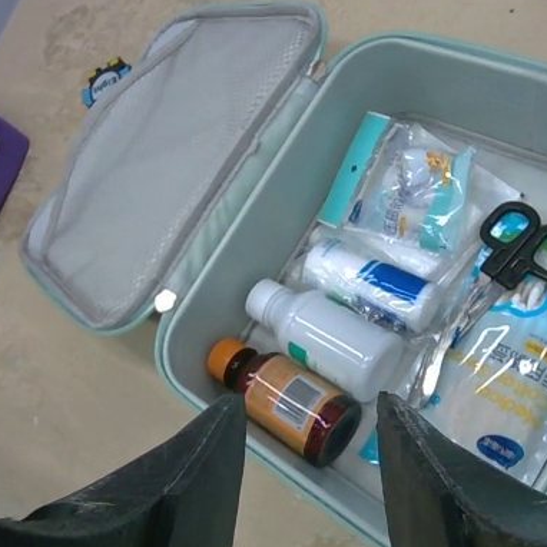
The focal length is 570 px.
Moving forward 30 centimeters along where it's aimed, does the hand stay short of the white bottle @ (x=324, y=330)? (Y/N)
N.
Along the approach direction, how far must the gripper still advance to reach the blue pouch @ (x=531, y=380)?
Roughly 9.6 centimeters.
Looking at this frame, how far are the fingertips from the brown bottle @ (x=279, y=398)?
Roughly 17.7 centimeters.
